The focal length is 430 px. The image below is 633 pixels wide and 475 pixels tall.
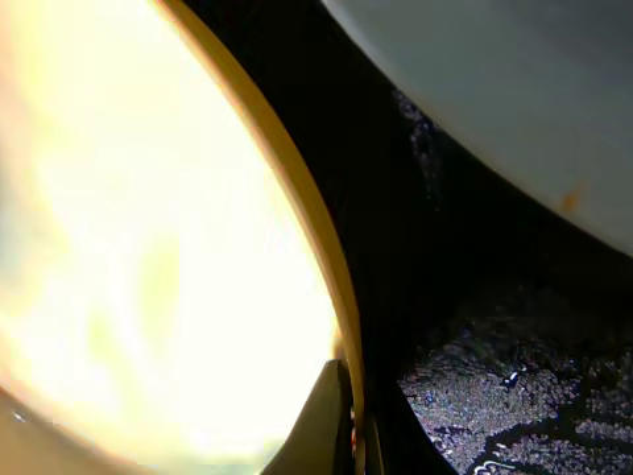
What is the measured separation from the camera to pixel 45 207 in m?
0.122

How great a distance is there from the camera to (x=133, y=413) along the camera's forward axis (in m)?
0.139

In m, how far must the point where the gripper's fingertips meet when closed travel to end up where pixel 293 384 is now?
0.014

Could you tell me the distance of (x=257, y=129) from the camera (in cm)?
8.0

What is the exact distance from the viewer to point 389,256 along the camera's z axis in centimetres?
8.6

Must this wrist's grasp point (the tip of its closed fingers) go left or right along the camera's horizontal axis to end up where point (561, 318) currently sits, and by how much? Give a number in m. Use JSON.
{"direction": "right", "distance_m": 0.040}

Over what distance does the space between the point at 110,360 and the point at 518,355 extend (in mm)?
119

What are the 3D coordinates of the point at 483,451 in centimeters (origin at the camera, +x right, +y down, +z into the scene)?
(4.0, 5.1, 9.9)

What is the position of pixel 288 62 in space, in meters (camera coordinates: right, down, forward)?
(-0.005, -0.031, 0.077)

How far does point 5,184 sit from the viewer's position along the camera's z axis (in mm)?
125

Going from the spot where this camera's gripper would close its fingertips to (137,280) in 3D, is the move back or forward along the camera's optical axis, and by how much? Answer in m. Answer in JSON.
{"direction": "forward", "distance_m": 0.023}

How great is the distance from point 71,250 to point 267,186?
0.075 meters

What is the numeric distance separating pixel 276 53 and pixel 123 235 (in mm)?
64

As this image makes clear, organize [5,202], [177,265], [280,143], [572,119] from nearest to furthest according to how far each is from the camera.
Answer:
[572,119] < [280,143] < [177,265] < [5,202]

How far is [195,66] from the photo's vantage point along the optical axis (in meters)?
0.079

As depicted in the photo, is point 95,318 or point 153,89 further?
point 95,318

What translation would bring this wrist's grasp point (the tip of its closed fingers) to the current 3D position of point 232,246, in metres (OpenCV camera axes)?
(-0.024, -0.033, 0.001)

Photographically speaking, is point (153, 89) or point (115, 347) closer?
point (153, 89)

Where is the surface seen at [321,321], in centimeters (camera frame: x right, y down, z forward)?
(0.1, 1.8, 9.0)

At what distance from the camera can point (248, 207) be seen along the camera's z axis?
0.088 m

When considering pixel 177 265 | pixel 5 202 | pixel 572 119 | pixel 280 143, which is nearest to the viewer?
pixel 572 119

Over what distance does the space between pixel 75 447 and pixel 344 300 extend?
12.8 cm

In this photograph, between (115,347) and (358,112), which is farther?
(115,347)

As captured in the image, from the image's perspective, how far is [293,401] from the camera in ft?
0.340

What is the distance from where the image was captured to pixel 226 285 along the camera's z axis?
0.104 m

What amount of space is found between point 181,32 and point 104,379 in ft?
0.369

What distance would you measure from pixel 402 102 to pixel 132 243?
0.253 feet
